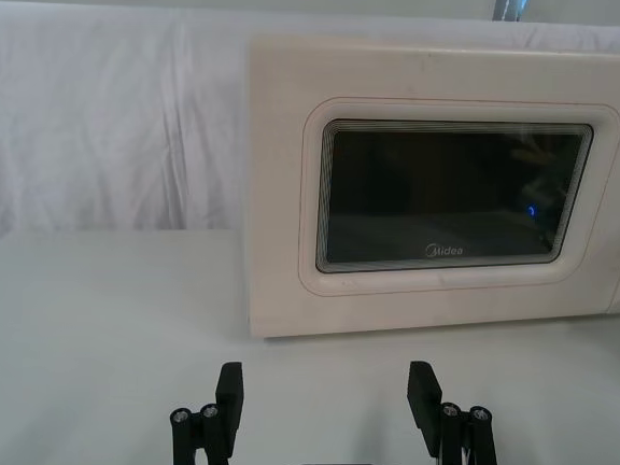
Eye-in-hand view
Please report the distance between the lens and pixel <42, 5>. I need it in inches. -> 22.5
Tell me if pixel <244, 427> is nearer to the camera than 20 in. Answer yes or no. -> yes
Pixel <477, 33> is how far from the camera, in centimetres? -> 64.2
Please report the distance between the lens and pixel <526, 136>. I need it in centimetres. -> 34.1
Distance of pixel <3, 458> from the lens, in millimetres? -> 271
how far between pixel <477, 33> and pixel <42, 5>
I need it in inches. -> 24.6
